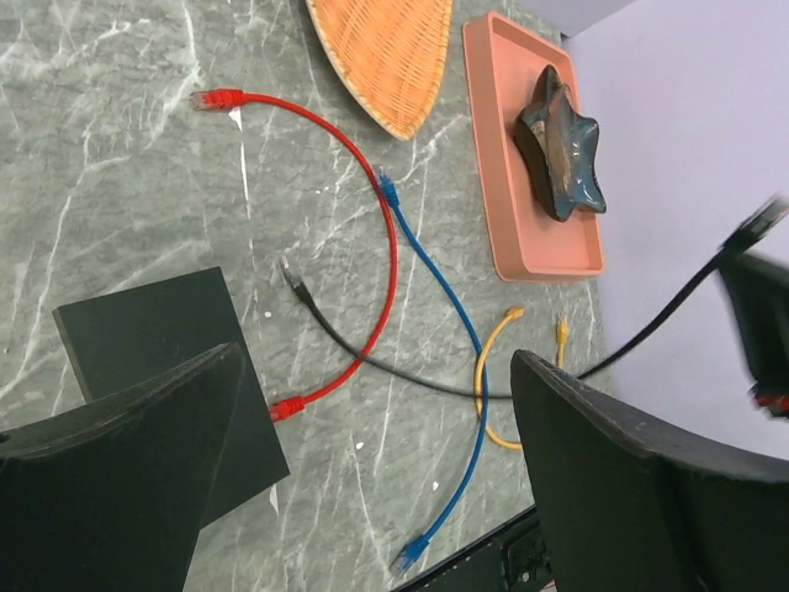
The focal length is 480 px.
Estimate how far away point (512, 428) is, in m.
0.58
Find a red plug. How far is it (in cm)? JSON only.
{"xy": [220, 98], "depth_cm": 36.9}
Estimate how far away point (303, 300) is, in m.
0.40
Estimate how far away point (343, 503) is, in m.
0.41
